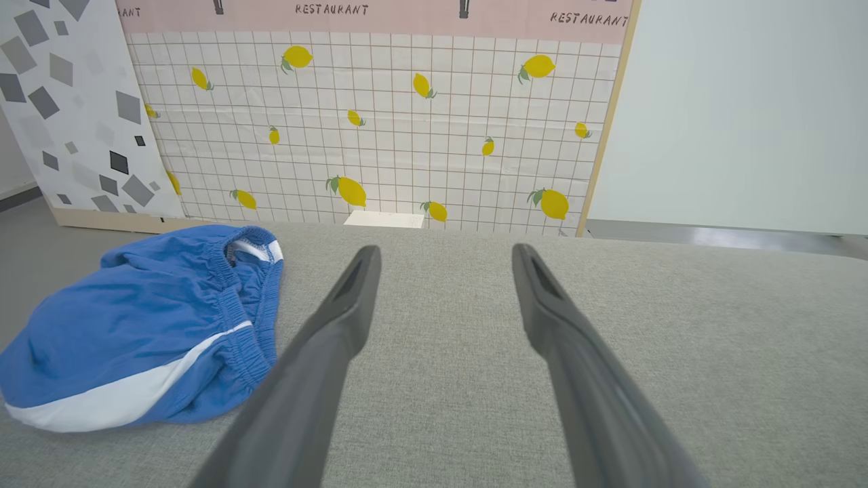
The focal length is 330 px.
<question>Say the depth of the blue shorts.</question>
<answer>251 millimetres.</answer>
